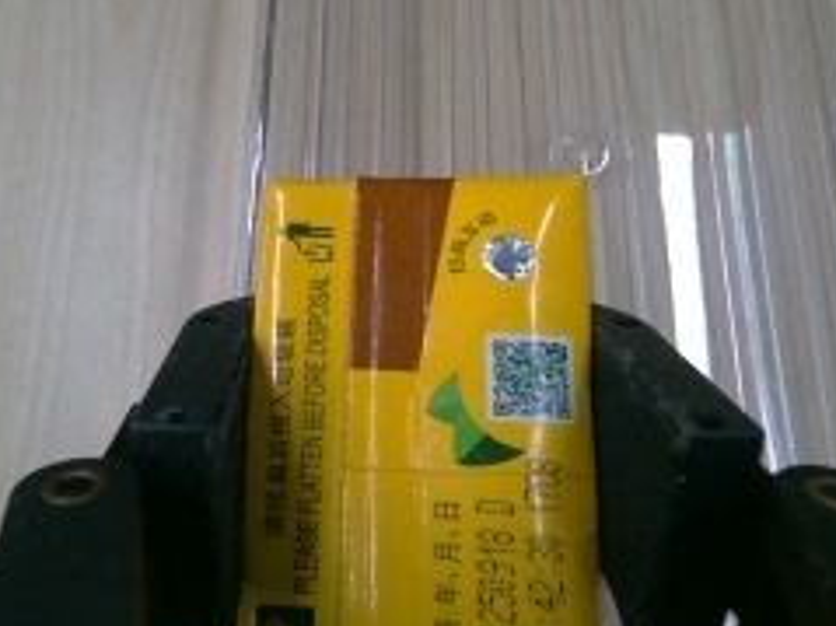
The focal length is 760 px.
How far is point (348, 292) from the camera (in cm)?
7.7
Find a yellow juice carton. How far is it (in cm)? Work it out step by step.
Pixel: (421, 603)
Edges: (250, 447), (589, 447)
Size in the image = 589 − 250 = 339 px
True size ≈ 3.3 cm
Depth = focal length × true size ÷ size in the image = 760 × 3.3 ÷ 339 = 7.4 cm
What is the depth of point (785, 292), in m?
0.202
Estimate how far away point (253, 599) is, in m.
0.070
